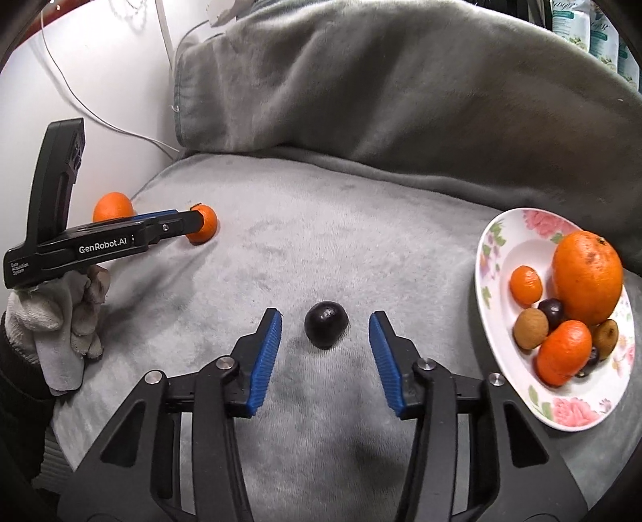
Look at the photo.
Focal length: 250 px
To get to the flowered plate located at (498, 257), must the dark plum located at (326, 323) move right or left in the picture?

Right

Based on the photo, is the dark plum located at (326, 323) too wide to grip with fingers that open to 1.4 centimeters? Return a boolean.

True

